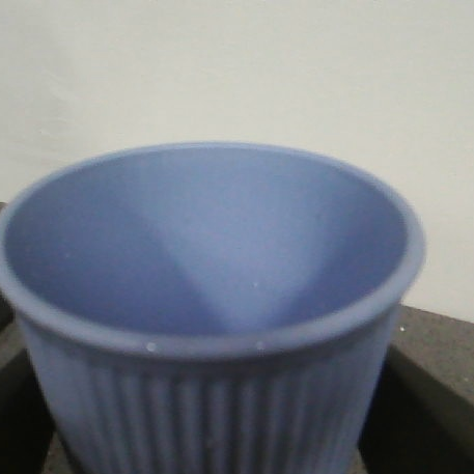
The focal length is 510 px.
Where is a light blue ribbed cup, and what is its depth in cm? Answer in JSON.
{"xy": [203, 293], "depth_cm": 14.5}
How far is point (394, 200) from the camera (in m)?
0.11
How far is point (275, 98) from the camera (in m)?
0.34
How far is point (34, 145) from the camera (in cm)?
40.8
